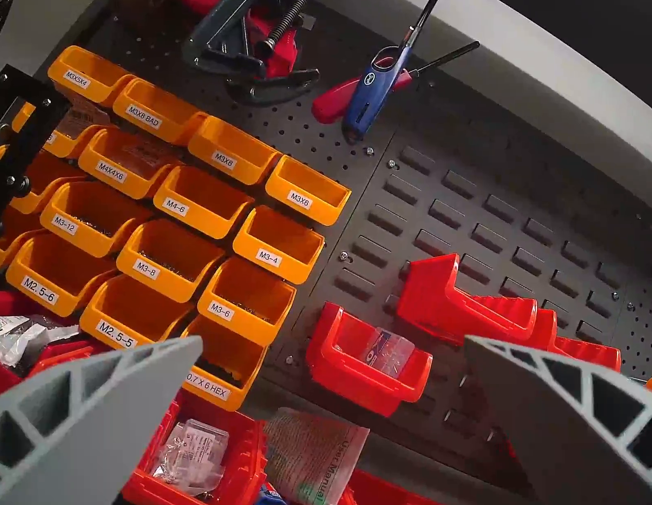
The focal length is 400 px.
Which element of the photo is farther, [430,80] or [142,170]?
[430,80]

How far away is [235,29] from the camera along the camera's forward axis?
0.425 metres

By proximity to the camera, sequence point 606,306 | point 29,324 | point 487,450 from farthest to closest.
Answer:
point 606,306 > point 487,450 > point 29,324

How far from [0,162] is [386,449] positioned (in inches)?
21.77

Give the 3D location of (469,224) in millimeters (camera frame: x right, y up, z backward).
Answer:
(210, 39, -567)

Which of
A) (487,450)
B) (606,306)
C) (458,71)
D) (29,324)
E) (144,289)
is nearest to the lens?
(29,324)

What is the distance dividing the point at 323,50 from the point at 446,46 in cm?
29.6

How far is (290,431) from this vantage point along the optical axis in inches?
17.38

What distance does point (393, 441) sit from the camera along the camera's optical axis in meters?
0.517

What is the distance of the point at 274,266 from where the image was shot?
0.441m

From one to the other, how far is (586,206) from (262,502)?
0.616 m

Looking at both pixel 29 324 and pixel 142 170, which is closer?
pixel 29 324

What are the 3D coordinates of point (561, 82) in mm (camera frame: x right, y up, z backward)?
(490, 350, -756)

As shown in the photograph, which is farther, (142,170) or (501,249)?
(501,249)

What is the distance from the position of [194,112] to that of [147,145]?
0.073 m

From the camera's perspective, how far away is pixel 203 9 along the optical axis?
0.454 meters

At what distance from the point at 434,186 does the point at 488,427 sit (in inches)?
13.64

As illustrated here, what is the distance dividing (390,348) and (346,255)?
0.163 meters

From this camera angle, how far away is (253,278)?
0.492m

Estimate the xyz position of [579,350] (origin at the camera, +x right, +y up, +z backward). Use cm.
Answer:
(31.1, -12.3, -46.1)

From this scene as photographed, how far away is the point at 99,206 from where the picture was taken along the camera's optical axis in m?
0.463

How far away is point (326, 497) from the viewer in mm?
367

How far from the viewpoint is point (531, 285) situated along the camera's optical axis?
57.0 cm
